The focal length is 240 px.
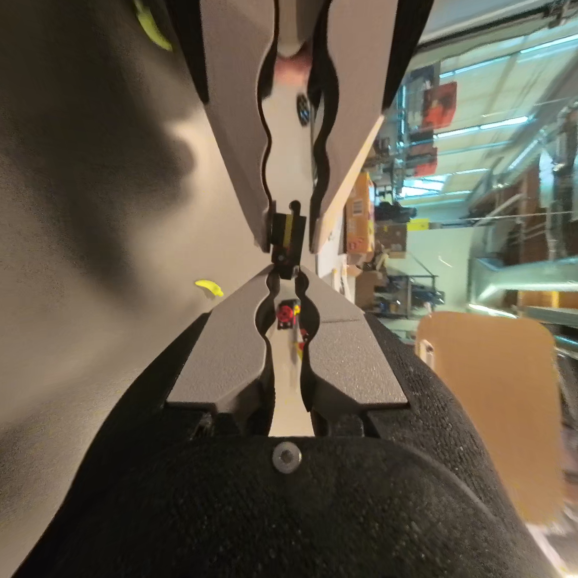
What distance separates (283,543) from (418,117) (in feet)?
13.493

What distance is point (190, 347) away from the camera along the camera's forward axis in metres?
0.081

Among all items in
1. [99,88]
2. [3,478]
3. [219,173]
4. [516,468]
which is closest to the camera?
[3,478]

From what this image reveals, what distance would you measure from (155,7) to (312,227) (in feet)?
0.420

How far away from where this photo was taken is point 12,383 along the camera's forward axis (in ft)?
0.252

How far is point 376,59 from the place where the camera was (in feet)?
0.294

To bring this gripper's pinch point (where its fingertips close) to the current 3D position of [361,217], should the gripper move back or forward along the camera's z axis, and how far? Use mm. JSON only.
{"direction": "forward", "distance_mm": 341}

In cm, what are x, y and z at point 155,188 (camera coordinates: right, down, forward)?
(-6.5, -4.9, 11.9)

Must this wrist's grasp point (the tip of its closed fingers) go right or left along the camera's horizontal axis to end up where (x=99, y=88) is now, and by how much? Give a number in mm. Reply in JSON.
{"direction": "left", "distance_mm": 75}

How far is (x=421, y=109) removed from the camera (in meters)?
2.909

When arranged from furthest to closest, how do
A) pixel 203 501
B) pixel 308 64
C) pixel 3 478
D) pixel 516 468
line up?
1. pixel 516 468
2. pixel 308 64
3. pixel 3 478
4. pixel 203 501

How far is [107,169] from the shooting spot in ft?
0.326

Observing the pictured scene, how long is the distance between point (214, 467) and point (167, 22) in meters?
0.190

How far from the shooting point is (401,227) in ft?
12.697

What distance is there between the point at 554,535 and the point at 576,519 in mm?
3234

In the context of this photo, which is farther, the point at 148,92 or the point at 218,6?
the point at 148,92

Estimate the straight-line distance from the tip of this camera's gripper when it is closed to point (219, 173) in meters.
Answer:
0.078

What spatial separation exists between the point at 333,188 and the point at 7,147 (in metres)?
0.110

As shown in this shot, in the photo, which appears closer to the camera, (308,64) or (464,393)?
(308,64)

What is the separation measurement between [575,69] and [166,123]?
5432mm

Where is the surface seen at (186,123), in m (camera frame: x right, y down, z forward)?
(-0.056, -0.091, 0.134)

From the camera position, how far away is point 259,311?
9.8cm

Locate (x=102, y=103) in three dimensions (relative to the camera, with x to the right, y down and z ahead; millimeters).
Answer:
(-74, -74, 97)

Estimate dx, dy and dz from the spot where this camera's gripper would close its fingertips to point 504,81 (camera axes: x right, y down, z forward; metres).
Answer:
(2.995, -2.876, 3.218)

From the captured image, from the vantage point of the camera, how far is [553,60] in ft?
10.033

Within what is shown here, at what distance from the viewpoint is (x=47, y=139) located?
0.269 feet

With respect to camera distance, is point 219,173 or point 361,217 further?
point 361,217
